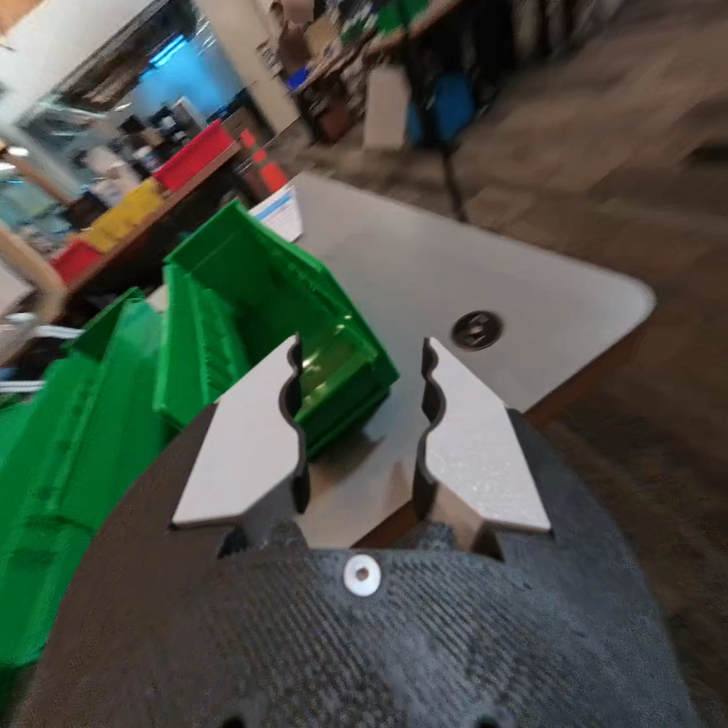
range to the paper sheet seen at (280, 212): 23.3 inches
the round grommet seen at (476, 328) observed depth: 8.2 inches
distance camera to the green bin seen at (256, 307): 15.6 inches
